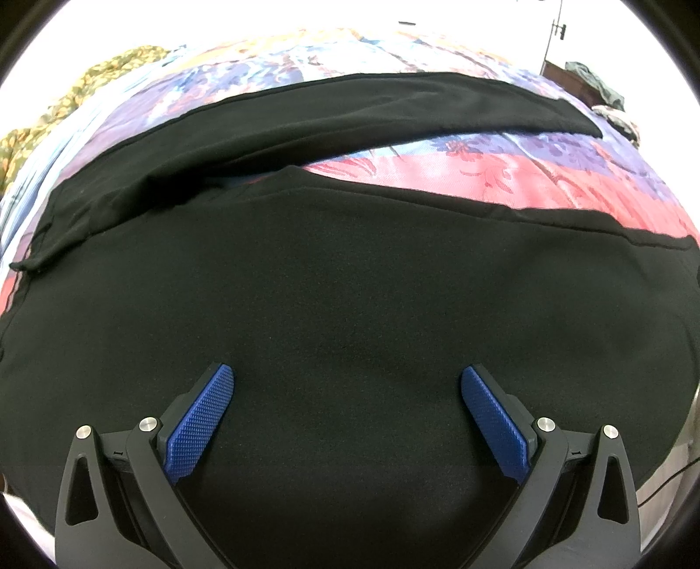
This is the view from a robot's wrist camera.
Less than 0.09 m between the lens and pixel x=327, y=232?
No.
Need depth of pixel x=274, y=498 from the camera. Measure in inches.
3.1 in.
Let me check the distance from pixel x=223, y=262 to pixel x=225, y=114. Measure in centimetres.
20.7 cm.
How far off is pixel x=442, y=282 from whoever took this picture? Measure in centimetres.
11.7 cm.
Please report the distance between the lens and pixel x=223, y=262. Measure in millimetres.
124 mm.
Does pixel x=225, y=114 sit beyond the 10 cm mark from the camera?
Yes.
